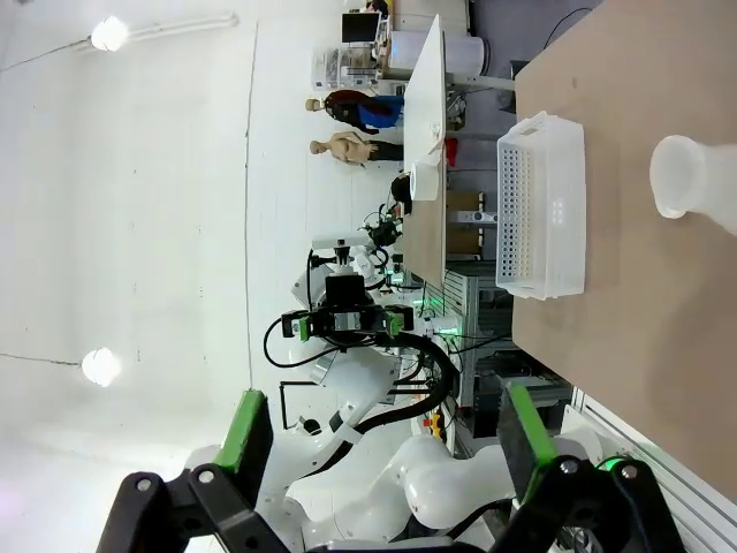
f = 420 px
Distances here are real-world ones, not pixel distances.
From the spot at 417,531 to the spot at 297,216 it is 4.41 m.
Given the spot at 297,216 and the spot at 95,515, the farther one from the lens is the spot at 297,216.
Seen from the camera, the spot at 417,531 lies at a depth of 0.67 m.
The scene depth at the spot at 395,82 is 4.46 m.
The distance between the lens and the spot at 65,319 is 4.51 m.
Comparing how far the spot at 133,234 and the spot at 536,101 are from the camera, the farther is the spot at 133,234.
